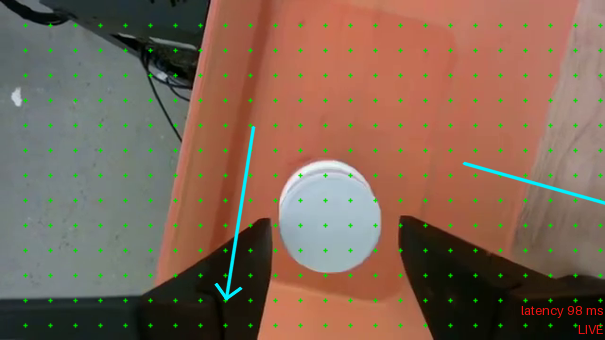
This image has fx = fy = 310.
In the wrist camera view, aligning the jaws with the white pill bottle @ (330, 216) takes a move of 2 millimeters to the left and 6 millimeters up.
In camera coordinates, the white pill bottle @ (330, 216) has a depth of 104 millimeters.
